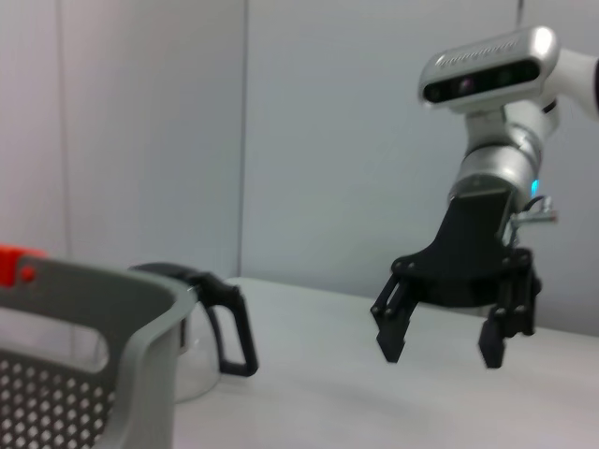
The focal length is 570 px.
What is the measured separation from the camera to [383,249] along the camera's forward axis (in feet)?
2.862

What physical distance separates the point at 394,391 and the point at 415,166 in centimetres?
36.5

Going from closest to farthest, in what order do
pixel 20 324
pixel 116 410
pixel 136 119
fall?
1. pixel 116 410
2. pixel 20 324
3. pixel 136 119

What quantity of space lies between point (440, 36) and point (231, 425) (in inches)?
22.90

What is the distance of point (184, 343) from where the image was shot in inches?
22.22

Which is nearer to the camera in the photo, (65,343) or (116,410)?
(116,410)

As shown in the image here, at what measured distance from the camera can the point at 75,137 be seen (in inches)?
21.60

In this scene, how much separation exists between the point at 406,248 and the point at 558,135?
259 mm

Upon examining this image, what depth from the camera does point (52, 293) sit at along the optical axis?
331mm

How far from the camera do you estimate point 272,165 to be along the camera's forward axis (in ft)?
2.889

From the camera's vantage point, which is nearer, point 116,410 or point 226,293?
point 116,410

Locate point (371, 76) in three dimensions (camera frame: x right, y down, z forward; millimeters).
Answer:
(111, -218, 820)

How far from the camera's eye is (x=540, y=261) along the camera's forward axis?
32.62 inches

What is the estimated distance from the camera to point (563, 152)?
790 mm

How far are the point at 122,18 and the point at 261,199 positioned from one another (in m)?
0.374

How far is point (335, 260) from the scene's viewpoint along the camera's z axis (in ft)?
2.930

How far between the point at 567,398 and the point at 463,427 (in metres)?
0.146

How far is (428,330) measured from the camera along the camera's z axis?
752 mm

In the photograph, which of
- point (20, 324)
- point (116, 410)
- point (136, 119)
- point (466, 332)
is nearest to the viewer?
point (116, 410)

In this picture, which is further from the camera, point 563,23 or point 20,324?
point 563,23

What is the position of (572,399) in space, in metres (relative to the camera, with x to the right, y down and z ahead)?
(0.289, 0.178, 0.597)

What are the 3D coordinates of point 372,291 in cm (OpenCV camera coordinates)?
(12.4, 9.9, 89.0)

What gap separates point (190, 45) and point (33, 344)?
399mm
